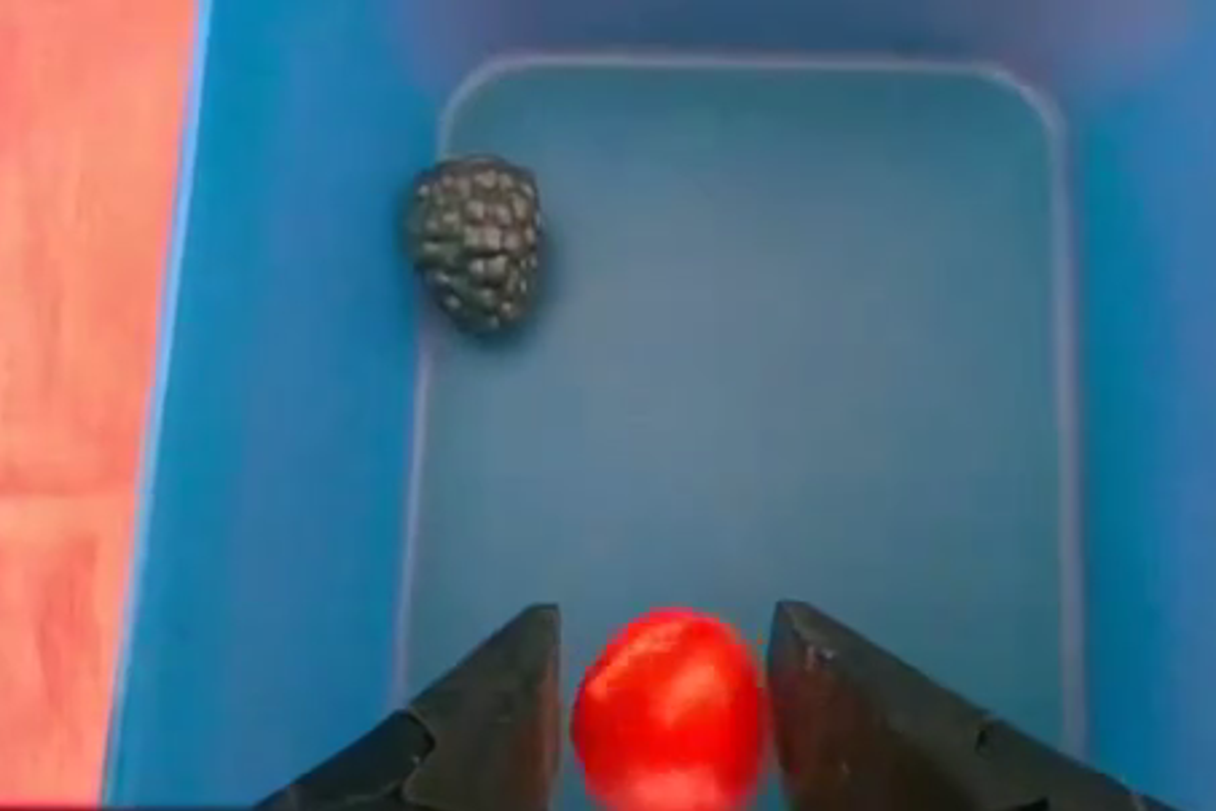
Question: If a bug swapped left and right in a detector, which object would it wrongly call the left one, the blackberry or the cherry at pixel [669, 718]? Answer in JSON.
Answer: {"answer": "the cherry"}

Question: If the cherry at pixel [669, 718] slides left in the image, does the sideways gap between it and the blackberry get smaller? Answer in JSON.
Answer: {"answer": "yes"}

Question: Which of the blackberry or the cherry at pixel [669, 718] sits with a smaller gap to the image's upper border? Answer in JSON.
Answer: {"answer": "the blackberry"}

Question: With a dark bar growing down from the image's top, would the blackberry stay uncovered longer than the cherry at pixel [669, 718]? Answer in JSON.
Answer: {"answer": "no"}

